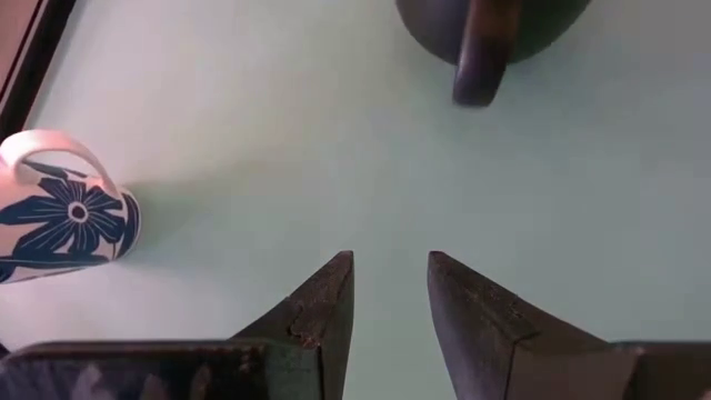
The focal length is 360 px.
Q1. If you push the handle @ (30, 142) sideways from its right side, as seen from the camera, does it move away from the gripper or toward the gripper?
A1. Away from the gripper.

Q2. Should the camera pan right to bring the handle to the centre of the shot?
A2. No.

